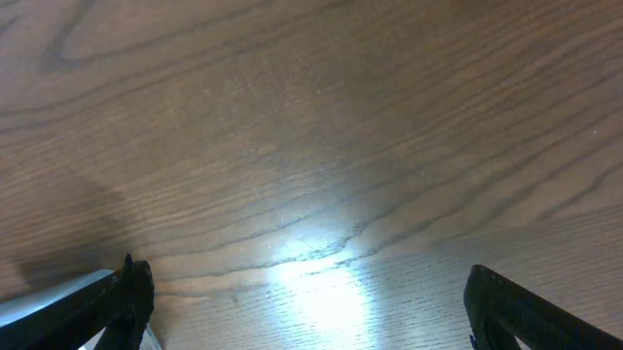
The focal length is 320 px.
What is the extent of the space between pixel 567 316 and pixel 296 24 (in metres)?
0.219

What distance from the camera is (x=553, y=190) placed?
0.226 metres

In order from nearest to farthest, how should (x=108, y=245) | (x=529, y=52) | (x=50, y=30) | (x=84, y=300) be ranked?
(x=84, y=300) < (x=529, y=52) < (x=50, y=30) < (x=108, y=245)

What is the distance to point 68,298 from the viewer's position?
0.068m

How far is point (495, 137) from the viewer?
224mm

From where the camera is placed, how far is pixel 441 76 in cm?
21.9

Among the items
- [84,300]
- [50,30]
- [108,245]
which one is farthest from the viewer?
[108,245]

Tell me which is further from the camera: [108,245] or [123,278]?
[108,245]

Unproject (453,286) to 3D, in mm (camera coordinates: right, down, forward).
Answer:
(118, 92, 256)

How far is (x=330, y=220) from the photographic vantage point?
10.12 inches

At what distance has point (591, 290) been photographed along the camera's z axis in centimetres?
24.0

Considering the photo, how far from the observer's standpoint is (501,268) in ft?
0.808

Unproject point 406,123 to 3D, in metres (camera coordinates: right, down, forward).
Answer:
(0.071, -0.036, 0.230)

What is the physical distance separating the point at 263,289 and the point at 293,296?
28mm

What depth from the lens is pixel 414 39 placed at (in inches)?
8.50

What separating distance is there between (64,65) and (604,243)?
1.453 feet

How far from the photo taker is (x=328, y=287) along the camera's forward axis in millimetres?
272

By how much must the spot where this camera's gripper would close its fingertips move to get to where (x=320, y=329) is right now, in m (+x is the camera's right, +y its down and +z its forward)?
(0.011, 0.106, 0.189)

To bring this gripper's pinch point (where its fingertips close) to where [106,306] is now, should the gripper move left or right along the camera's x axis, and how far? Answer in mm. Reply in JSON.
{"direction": "left", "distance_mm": 48}

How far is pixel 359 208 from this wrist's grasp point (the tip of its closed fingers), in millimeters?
161

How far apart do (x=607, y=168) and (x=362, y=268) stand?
0.189 m

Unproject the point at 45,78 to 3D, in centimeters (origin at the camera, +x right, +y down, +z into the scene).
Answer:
(-22.2, -8.0, 26.3)

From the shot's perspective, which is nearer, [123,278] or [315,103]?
[123,278]

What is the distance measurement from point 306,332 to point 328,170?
15.4cm

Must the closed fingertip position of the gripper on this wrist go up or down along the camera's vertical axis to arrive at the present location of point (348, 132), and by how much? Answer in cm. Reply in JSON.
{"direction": "up", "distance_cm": 6.6}

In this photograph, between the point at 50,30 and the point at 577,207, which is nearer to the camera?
the point at 577,207

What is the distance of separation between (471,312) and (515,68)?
0.614ft
